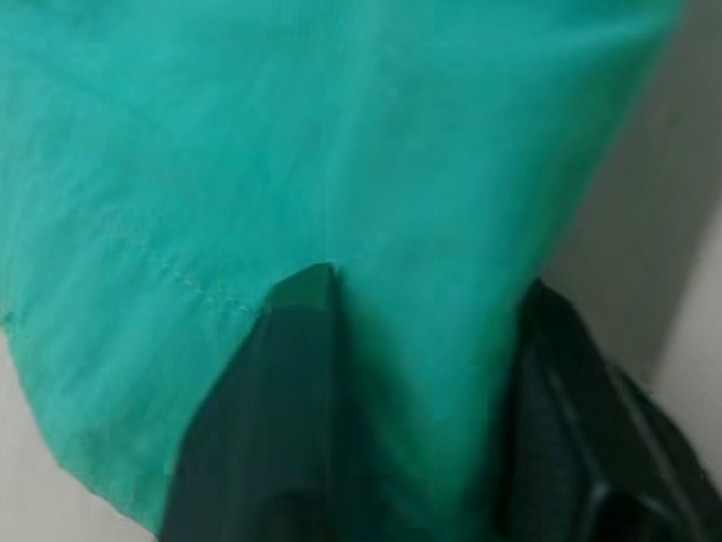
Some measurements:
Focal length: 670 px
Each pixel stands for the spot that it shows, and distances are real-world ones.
The segment joining the point at (34, 176) and the point at (76, 453) has a length of five centimetres.
A string stretched from the point at (479, 230) to the point at (135, 250) would measure six centimetres.
Comparing how far the point at (479, 230) and the point at (135, 250) are from the camera, the nearer is the point at (479, 230).
The range from the camera to the point at (495, 65) is seven centimetres.
The camera is separated from the point at (34, 176) by thirteen centimetres.
